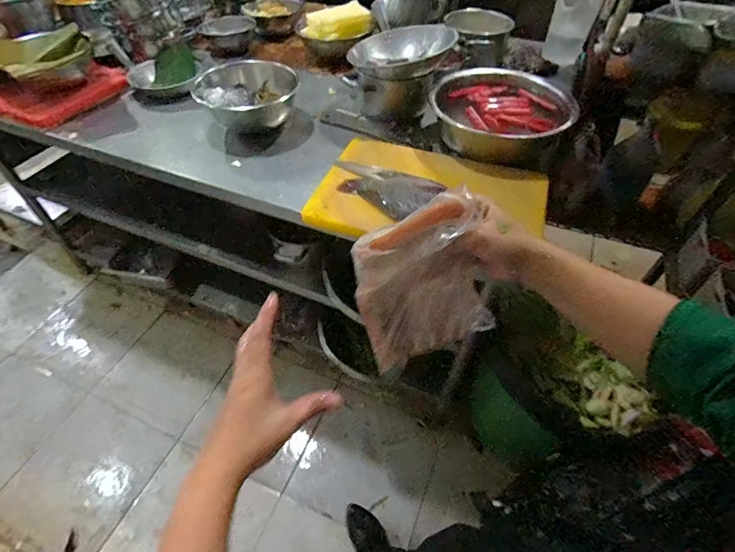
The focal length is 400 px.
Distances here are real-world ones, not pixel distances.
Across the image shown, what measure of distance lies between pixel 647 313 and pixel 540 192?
0.528 m

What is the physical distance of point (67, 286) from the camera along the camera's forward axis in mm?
1789

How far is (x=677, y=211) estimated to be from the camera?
124.9 cm

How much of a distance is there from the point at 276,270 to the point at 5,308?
4.829ft

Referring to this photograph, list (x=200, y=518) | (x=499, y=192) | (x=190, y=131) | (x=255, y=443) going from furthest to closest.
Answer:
(x=190, y=131)
(x=499, y=192)
(x=255, y=443)
(x=200, y=518)

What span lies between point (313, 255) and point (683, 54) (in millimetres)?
1037

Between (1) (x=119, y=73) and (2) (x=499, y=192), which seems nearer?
(2) (x=499, y=192)

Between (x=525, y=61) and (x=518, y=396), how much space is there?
1.085m

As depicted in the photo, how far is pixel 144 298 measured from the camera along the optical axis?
1849 millimetres

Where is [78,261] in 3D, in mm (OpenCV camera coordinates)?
(-1314, -63, 1801)

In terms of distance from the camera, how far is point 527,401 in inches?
40.21

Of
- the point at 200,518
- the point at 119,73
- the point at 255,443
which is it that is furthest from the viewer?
the point at 119,73

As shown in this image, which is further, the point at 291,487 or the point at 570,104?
the point at 291,487

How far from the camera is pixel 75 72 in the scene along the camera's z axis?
1119 mm

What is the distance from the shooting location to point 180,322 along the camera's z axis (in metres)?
1.679

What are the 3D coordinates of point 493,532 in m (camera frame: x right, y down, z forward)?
(0.301, 0.616, 0.964)

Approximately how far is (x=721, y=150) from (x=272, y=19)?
4.720 feet

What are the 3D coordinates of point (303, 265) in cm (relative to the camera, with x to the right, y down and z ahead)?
(-18.0, -3.0, 111.6)

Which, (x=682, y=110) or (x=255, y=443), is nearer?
(x=255, y=443)

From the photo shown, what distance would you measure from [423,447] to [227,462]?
3.978ft

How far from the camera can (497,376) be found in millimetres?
1049

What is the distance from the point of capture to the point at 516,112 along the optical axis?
95.9 cm

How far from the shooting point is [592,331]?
1.366ft
